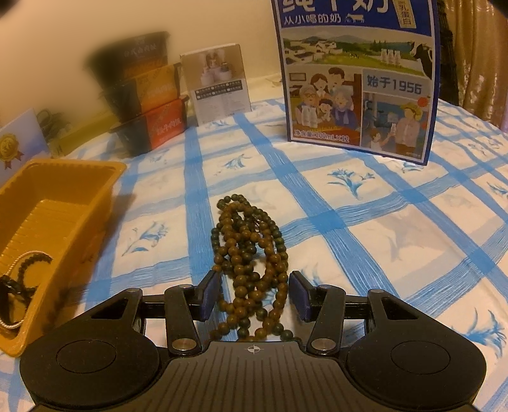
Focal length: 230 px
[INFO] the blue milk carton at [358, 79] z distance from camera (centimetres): 25
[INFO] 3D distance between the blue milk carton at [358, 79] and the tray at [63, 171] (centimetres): 44
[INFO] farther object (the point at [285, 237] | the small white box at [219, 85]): small white box at [219, 85]
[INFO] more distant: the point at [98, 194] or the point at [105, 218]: point at [105, 218]
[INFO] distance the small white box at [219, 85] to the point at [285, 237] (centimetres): 43
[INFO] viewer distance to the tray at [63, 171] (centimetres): 27
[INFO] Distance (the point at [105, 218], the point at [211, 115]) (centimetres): 36
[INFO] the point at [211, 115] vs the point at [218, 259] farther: point at [211, 115]
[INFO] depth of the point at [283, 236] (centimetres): 21
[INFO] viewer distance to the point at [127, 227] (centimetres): 26
